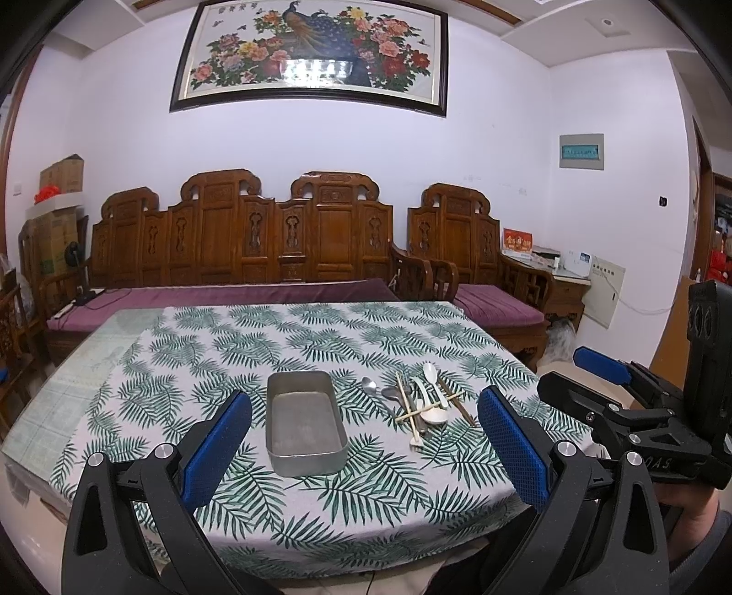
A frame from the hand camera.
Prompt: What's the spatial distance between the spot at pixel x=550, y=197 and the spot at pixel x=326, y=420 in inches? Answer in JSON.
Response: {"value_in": 93.4}

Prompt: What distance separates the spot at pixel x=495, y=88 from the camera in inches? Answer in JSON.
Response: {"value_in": 56.8}

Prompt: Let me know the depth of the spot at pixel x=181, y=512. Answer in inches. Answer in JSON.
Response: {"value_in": 1.8}

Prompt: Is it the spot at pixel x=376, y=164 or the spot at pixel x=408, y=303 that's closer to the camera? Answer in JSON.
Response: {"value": "spot at pixel x=408, y=303"}

